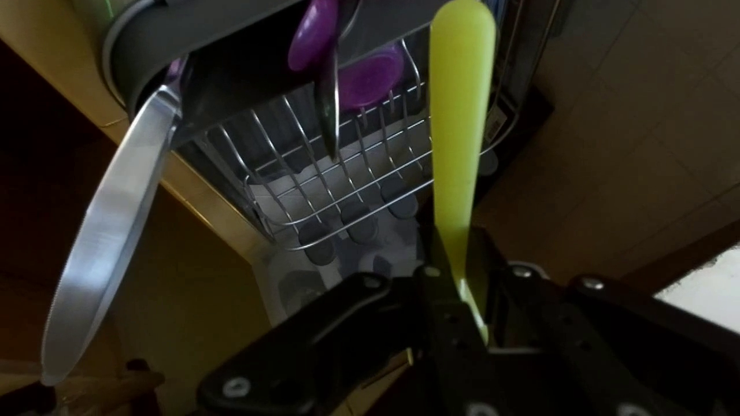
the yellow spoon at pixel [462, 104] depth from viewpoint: 0.127m
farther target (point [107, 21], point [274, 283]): point [274, 283]
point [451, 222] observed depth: 0.153m
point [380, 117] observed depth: 0.504m
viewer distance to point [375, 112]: 0.495m
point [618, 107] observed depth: 0.564m
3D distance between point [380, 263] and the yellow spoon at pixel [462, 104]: 0.563m
